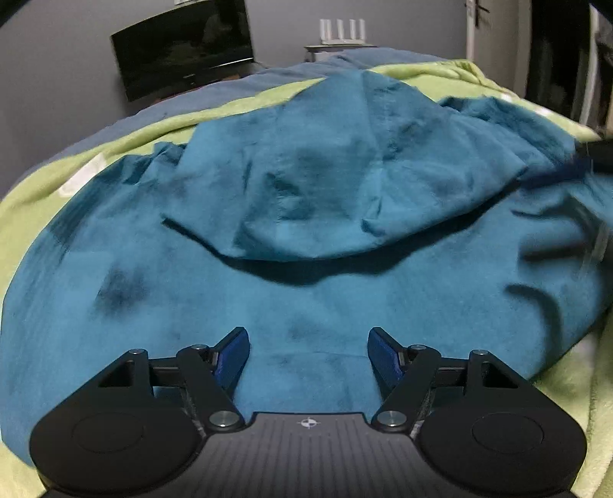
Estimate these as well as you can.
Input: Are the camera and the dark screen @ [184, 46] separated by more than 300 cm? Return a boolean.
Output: false
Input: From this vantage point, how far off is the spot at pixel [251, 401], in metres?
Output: roughly 0.127 m
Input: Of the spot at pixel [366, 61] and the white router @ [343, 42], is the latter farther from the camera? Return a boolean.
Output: true
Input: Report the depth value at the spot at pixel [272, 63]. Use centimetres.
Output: roughly 147.1 cm
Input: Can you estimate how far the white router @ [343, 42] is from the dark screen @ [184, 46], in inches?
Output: roughly 39.3 in
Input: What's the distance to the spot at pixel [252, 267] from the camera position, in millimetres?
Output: roughly 195 mm
